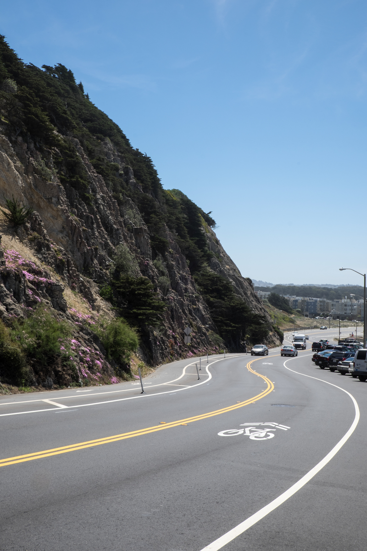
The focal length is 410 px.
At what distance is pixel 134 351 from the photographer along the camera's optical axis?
2511 centimetres

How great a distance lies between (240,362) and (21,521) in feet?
116

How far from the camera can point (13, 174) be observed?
2797 cm

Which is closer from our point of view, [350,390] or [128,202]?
[350,390]

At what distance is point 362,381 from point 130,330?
550 inches

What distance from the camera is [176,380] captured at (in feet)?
76.0

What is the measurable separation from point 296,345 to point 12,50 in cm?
5579

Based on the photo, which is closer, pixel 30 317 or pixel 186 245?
pixel 30 317

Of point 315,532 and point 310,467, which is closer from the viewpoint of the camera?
point 315,532

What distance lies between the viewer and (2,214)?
25.6 metres

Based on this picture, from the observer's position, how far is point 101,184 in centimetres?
4159

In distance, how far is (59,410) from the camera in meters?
10.8

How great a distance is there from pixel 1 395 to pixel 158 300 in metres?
21.5

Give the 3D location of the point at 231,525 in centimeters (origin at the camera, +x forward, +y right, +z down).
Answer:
(432, 51, 262)

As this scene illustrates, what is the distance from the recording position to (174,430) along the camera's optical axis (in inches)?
351

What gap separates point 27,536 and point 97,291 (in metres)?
28.4

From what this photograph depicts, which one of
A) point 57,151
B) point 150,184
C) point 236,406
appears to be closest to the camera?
point 236,406

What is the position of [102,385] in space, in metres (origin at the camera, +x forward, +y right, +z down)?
(18.94, -3.74, 5.04)

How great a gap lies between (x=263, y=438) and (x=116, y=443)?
9.95 ft

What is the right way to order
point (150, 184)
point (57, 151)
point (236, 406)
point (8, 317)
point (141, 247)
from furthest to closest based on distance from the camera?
1. point (150, 184)
2. point (141, 247)
3. point (57, 151)
4. point (8, 317)
5. point (236, 406)

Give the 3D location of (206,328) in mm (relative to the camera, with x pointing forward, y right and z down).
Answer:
(54062, 2976, 7005)

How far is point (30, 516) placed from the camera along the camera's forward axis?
437cm

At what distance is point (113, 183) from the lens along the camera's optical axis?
153ft
